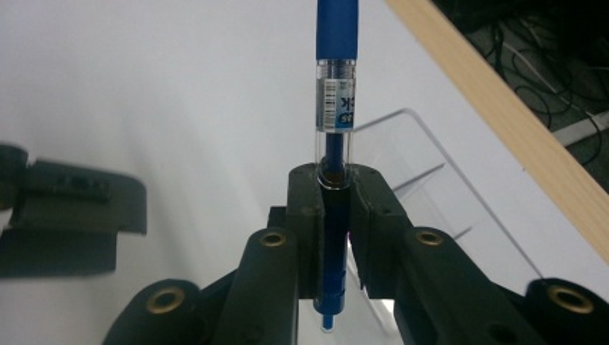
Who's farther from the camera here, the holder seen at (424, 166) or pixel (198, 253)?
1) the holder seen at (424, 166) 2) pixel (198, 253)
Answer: 1
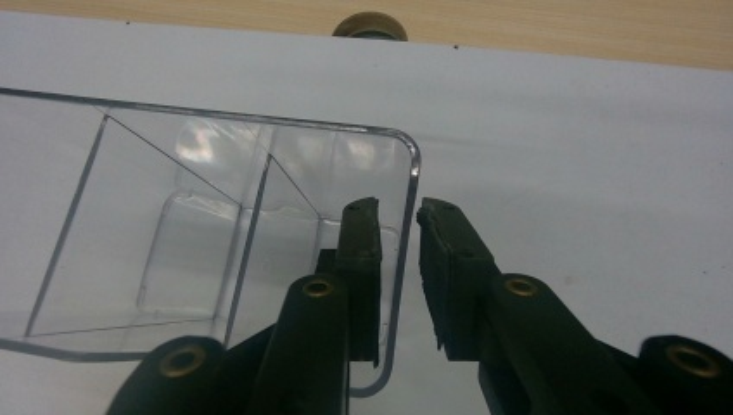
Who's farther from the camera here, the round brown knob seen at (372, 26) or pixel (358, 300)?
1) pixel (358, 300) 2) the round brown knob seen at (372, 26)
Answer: 2
